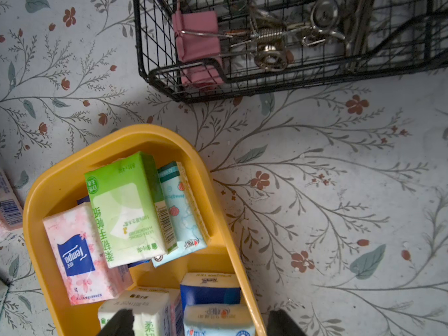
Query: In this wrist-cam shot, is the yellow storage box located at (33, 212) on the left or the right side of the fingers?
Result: left
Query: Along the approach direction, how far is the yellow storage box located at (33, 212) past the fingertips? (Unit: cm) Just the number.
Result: 10
